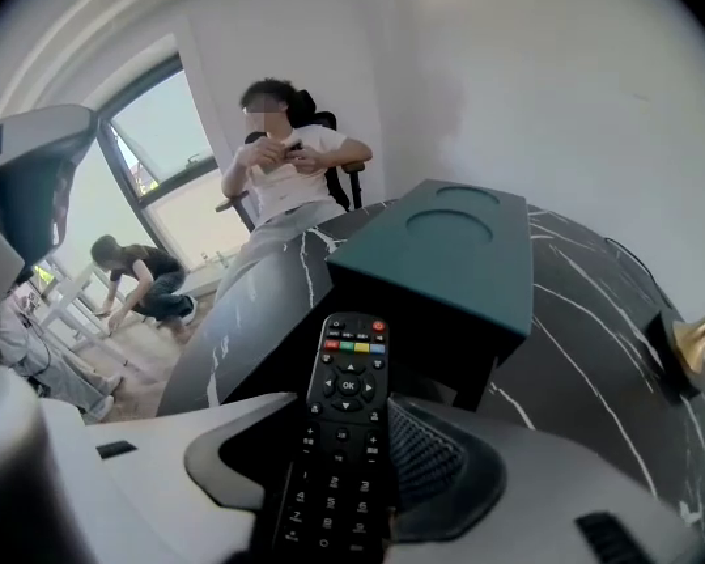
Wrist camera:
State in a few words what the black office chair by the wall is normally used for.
sitting on
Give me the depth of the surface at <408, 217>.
194mm
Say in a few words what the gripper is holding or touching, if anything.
a black remote control
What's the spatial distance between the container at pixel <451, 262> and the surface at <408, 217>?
79mm
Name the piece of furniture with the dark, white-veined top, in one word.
table
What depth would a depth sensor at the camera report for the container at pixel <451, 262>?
135mm
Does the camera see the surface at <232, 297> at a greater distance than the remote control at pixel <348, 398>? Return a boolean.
True
